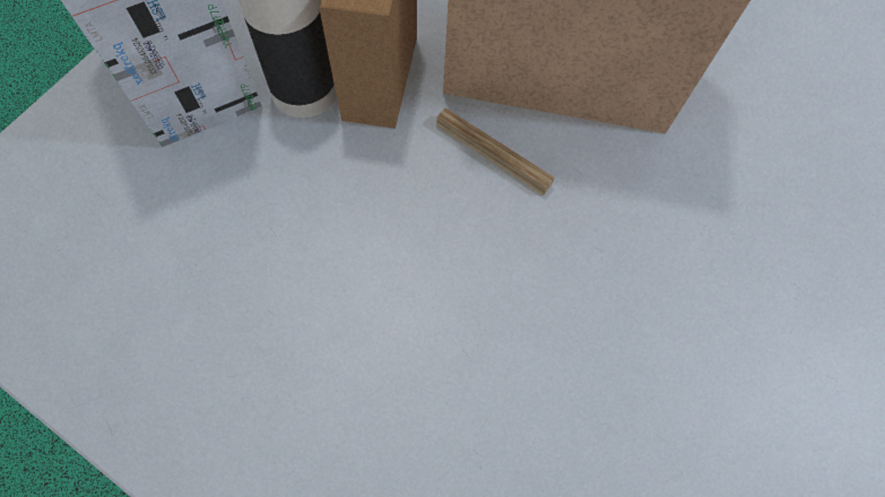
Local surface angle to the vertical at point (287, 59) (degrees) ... 0°
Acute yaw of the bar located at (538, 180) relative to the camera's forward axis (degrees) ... 57°
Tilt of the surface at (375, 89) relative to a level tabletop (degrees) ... 90°
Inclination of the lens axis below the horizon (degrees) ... 66°
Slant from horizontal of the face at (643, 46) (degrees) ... 90°
